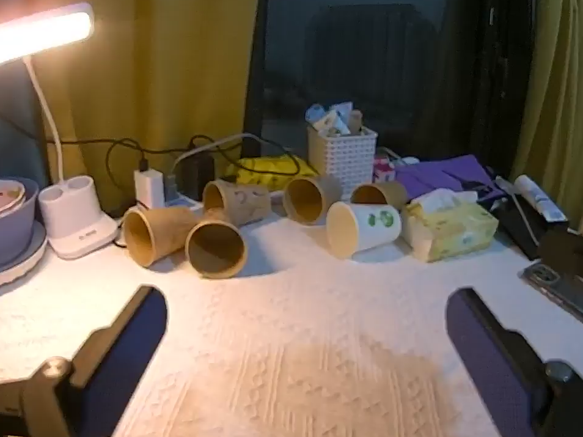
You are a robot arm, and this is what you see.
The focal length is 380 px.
Treated as a south-up map, would the lamp lie to the north of the white cup?
=> No
Looking through the camera, which side of the tissue pack does the white cup not sit on, right or left?
=> Right
From the camera's angle, does the tissue pack head right if it's pushed at the lamp?
=> No
In this frame rotated by 180 degrees, is the white cup to the right or left of the lamp?
=> Left
